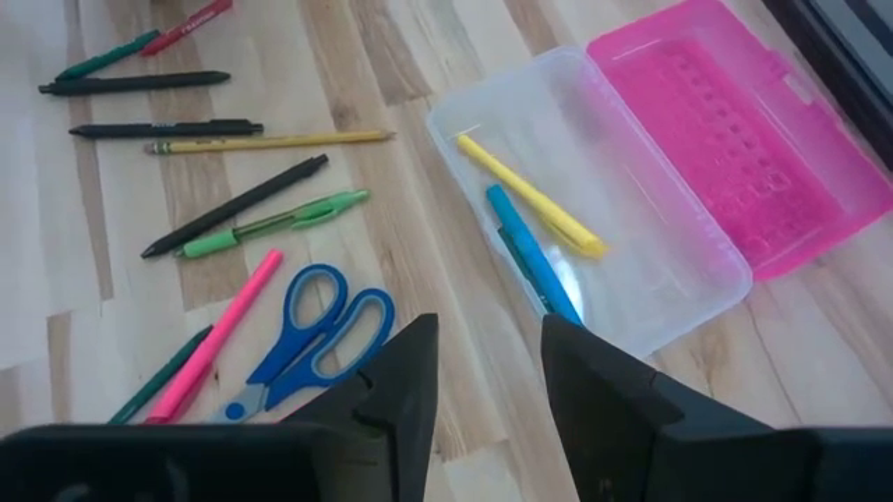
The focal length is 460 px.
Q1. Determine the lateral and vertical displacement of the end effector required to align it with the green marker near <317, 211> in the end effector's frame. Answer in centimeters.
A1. left: 10.4 centimeters / down: 2.9 centimeters

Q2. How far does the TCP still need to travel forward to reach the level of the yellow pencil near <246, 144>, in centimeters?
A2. 25.5 centimeters

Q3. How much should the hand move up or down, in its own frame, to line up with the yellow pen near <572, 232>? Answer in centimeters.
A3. down: 4.1 centimeters

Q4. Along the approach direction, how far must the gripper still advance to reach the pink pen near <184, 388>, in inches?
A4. 5.4 inches

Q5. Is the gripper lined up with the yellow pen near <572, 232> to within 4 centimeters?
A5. no

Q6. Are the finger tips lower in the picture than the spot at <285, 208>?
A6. yes

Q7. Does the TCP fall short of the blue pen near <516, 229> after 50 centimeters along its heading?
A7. no

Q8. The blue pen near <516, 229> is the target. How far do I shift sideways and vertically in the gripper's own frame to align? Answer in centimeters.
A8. right: 3.7 centimeters / down: 3.9 centimeters

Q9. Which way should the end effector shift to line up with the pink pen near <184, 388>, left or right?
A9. left

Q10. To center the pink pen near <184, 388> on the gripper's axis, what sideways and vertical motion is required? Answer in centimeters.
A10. left: 17.5 centimeters / down: 12.2 centimeters

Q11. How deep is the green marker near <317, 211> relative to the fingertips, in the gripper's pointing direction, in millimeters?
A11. 218 millimeters

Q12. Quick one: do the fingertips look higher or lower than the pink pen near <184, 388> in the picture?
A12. higher

